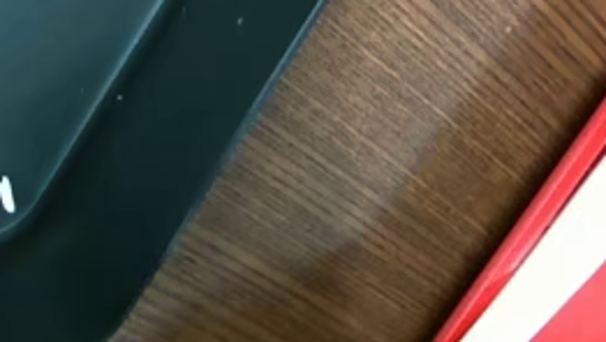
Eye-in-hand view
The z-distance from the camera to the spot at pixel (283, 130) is 15.7 cm.
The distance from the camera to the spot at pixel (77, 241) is 12.5 cm.
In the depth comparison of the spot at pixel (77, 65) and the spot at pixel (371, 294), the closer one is the spot at pixel (77, 65).
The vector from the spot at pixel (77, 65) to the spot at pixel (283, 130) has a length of 4.4 cm.
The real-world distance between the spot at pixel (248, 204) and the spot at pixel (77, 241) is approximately 4.3 cm.
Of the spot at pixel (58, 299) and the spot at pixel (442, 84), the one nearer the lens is the spot at pixel (58, 299).
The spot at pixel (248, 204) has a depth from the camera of 15.7 cm.
